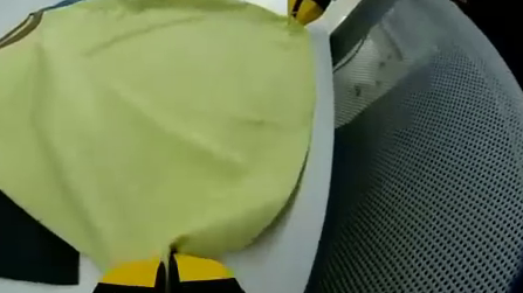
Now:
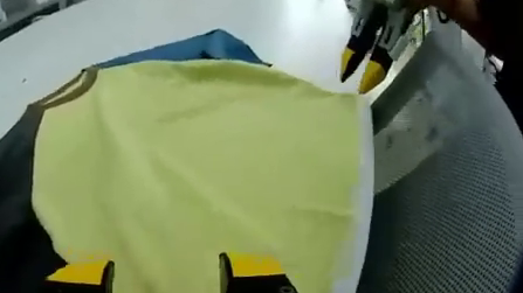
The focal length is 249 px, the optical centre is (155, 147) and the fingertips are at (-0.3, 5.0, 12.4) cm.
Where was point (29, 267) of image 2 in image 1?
out of view
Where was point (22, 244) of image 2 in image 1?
out of view
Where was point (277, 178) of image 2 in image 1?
[222, 89]
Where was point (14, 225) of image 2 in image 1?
out of view
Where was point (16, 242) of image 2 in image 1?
out of view
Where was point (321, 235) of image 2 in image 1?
[275, 144]
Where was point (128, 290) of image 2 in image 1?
[62, 214]
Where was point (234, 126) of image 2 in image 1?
[176, 45]
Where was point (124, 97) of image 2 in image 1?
[67, 31]
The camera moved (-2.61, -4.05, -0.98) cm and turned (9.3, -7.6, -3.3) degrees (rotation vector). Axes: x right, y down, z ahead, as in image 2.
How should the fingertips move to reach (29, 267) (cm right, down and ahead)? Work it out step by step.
Same point in image 1: out of view, so can't triangulate
Depth ≈ 17.3 cm
Right of the camera ≈ -10.6 cm
Down from the camera ≈ 10.3 cm
Offset = (right, down, depth) - fingertips = (-10.6, 10.3, 17.3) - (-0.3, 5.0, 12.4) = (-10.3, 5.3, 4.9) cm
Would the fingertips close on that exact spot? no
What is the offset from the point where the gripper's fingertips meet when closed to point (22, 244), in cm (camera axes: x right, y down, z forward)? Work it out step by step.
Same point in image 1: out of view, so can't triangulate
Depth ≈ 18.5 cm
Right of the camera ≈ -11.7 cm
Down from the camera ≈ 8.6 cm
Offset = (right, down, depth) - fingertips = (-11.7, 8.6, 18.5) - (-0.3, 5.0, 12.4) = (-11.4, 3.6, 6.1) cm
Would the fingertips close on that exact spot? no
